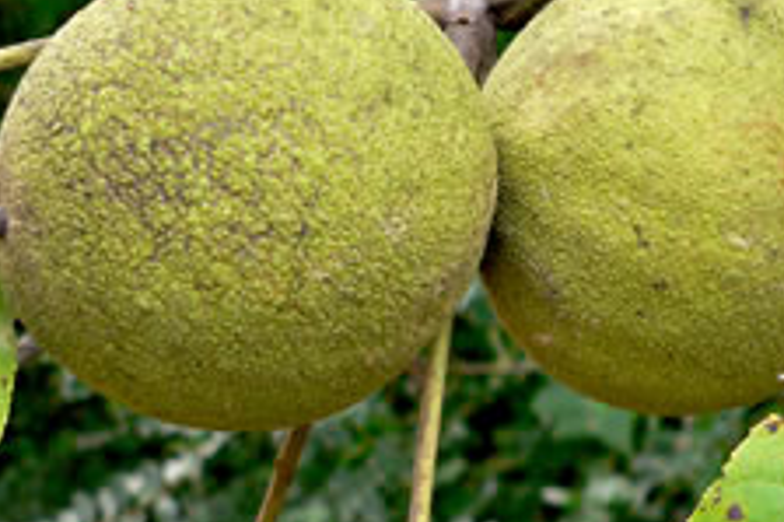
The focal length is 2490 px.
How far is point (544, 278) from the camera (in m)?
0.315
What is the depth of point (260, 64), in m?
0.284
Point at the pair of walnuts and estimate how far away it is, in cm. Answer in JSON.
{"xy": [407, 176], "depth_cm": 28.8}
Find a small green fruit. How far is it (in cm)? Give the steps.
Location: (243, 190)
Endpoints: (8, 296), (474, 82)
Size in the image = sqrt((474 - 8)**2 + (296 - 82)**2) = 513 px
Real size ~ 5.9 cm
Distance = focal length * real size / size in the image = 2490 * 5.9 / 513 = 28.6 cm
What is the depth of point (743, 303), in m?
0.306
